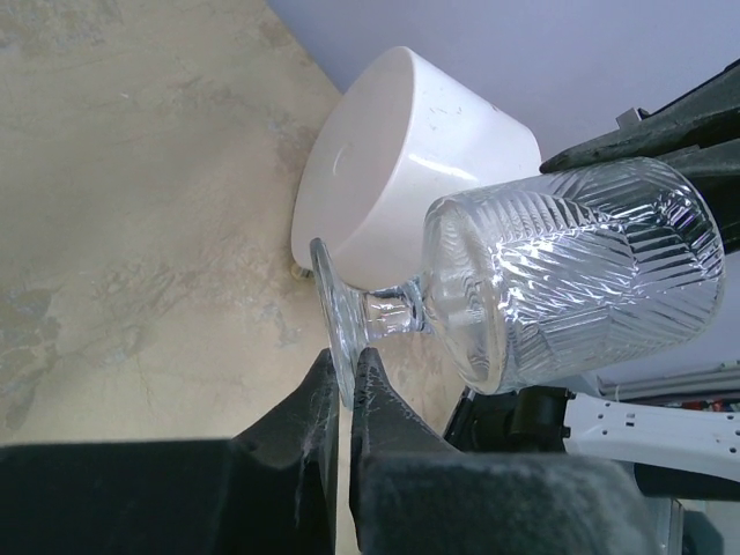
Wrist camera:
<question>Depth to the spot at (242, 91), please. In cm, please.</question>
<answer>Roughly 58cm.</answer>
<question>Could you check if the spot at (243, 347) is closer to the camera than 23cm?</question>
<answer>Nope</answer>
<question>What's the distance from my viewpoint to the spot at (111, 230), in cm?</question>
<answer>The depth is 43cm.</answer>
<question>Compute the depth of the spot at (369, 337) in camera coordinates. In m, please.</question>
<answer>It's about 0.14m away.</answer>
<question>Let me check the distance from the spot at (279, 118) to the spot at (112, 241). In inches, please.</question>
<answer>I'd say 11in.</answer>
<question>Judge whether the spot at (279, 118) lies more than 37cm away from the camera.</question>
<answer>Yep</answer>
